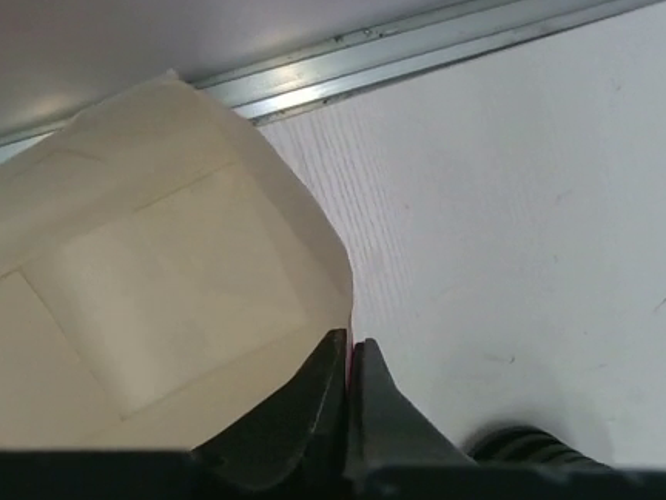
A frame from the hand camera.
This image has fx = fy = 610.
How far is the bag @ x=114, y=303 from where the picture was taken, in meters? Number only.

0.349

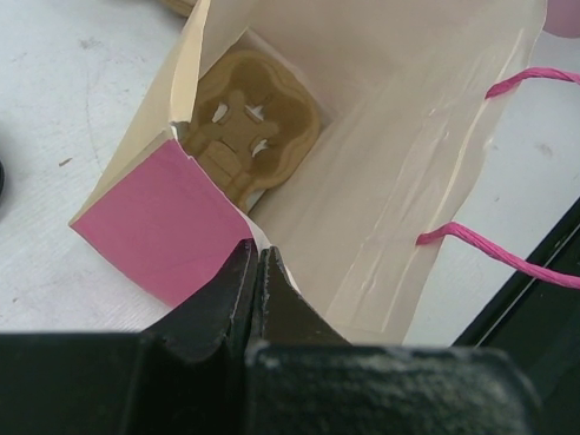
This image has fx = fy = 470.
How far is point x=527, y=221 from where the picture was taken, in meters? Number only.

0.459

